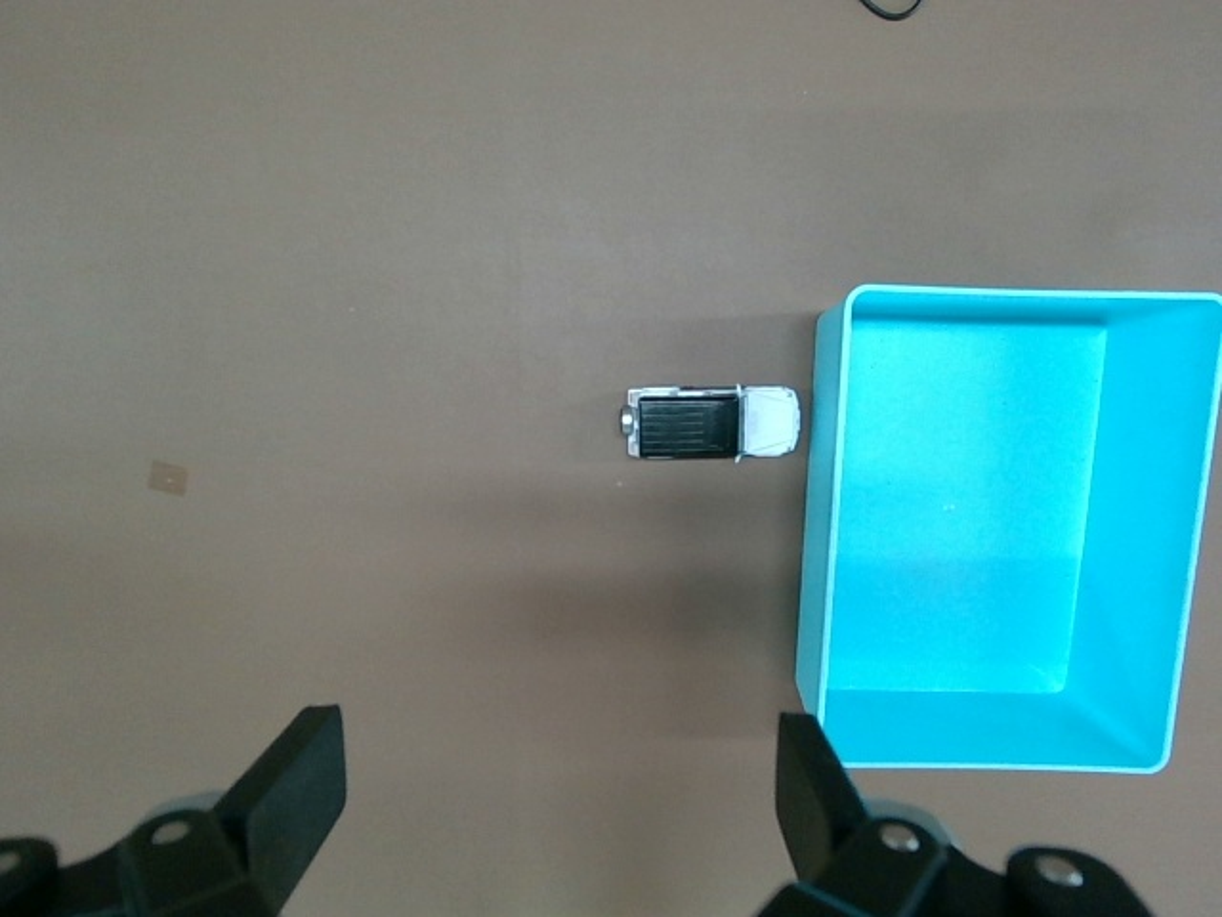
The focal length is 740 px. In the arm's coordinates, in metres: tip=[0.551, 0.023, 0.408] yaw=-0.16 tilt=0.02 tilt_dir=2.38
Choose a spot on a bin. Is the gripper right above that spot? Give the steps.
Bin: pixel (825, 516)
Where the gripper would land: (605, 482)
Offset right in the image ≈ 0.148 m
Offset up in the image ≈ -0.015 m
Image right, in the arm's axes = (cos(yaw), sin(yaw)) = (cos(-0.16), sin(-0.16)) = (0.987, -0.159)
Image up, in the arm's axes = (-sin(yaw), cos(yaw)) = (0.159, 0.987)
Move = offset right × image right + offset up × image up = 0.148 × (0.987, -0.159) + (-0.015) × (0.159, 0.987) = (0.144, -0.038) m
New position = tip + move = (0.551, 0.023) + (0.144, -0.038) = (0.695, -0.015) m
Distance to move = √(0.144² + (-0.038)²) = 0.149 m
Lined up (within 0.02 m)? 0.149 ≥ 0.02, so no
